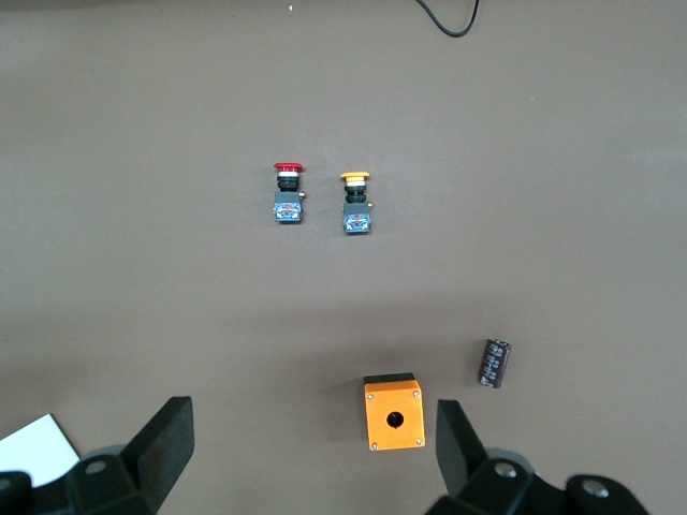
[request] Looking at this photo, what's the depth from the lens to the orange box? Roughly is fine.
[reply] 529 millimetres
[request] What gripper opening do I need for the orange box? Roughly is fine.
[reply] 71 millimetres
